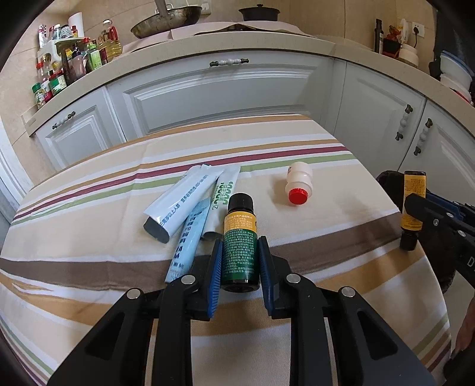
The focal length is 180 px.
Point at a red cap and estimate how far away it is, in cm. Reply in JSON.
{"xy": [298, 197], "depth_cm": 15.5}
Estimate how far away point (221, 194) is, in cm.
16.4
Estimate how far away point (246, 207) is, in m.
0.129
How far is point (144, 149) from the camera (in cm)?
25.3
